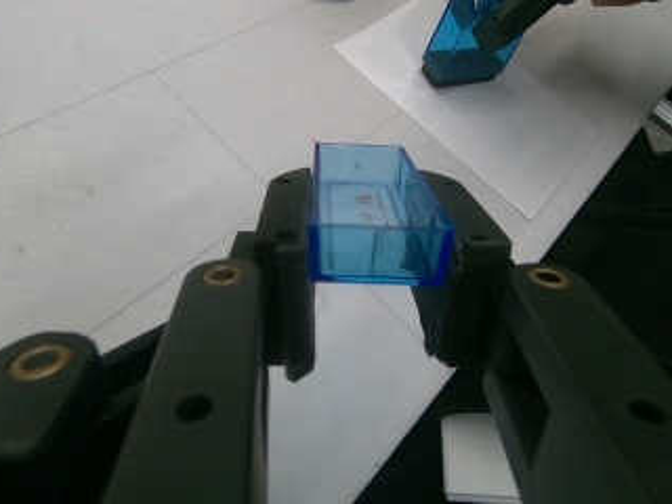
> Not the pixel distance, the real one: how far is the paper seen at [515, 127] from pixel [463, 26] in centimeters?
6.9 centimetres.
> Not the pixel distance, the real one: how far is pixel [177, 143] from pixel [211, 221] in centimeters?
4.3 centimetres.
> Not the pixel distance, the real one: how far is pixel [120, 236] from pixel [250, 280] in centimeters?
12.5 centimetres.
> Not the pixel distance, the real one: how far is pixel [622, 274] from pixel [53, 185] in centimeters?
28.2 centimetres.
